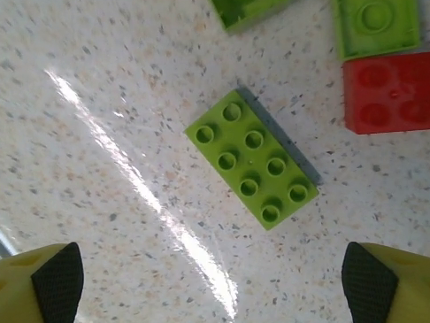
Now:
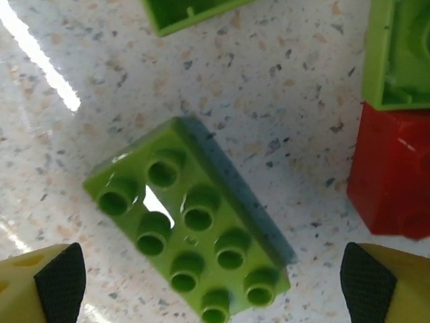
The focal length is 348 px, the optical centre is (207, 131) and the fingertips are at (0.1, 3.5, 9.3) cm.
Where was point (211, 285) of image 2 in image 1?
[266, 194]
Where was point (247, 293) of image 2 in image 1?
[289, 194]
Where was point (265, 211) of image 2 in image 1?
[296, 146]
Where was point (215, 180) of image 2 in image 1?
[261, 123]
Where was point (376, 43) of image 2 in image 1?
[336, 28]
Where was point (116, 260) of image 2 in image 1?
[203, 193]
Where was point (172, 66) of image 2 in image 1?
[230, 60]
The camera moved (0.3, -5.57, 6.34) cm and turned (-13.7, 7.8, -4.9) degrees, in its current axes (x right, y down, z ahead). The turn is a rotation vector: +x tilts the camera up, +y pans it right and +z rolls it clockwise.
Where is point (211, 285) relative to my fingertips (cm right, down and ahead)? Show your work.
Match in image 1: (266, 194)
Lens distortion: small
Without the rotation = (266, 194) rotated by (13.7, -7.8, 4.9) degrees = (215, 112)
Shift in y = 112 - 285 = -173 px
Pixels from centre = 112 - 131 = -19 px
Depth = (focal length * move down - pixels from centre * move ahead) / shift = (348 * (-5.57) - (-19) * 6.34) / (-173) = (-1938.36 - (-120.46)) / (-173) = -1817.9 / (-173) = 10.5 cm
Right of the camera = (x - centre x) * depth / focal length = (211 - 207) * 10.5 / 348 = 0.1 cm
Down from the camera = (y - centre y) * depth / focal length = (285 - 131) * 10.5 / 348 = 4.6 cm
Offset = (right, down, depth) - fingertips = (0.1, 4.6, 10.5) - (0.1, 3.5, 9.3) = (0.0, 1.1, 1.2) cm
If I closed now, would that point be between the fingertips? maybe
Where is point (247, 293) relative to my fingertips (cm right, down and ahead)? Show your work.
Match in image 1: (289, 194)
Lens distortion: small
Without the rotation = (289, 194) rotated by (13.7, -7.8, 4.9) degrees = (237, 114)
Shift in y = 114 - 293 = -179 px
Pixels from centre = 114 - 131 = -17 px
Depth = (focal length * move down - pixels from centre * move ahead) / shift = (348 * (-5.57) - (-17) * 6.34) / (-179) = (-1938.36 - (-107.78)) / (-179) = -1830.58 / (-179) = 10.2 cm
Right of the camera = (x - centre x) * depth / focal length = (247 - 207) * 10.2 / 348 = 1.2 cm
Down from the camera = (y - centre y) * depth / focal length = (293 - 131) * 10.2 / 348 = 4.7 cm
Offset = (right, down, depth) - fingertips = (1.2, 4.7, 10.2) - (0.1, 3.5, 9.3) = (1.1, 1.2, 0.9) cm
If I closed now, would that point be between the fingertips? maybe
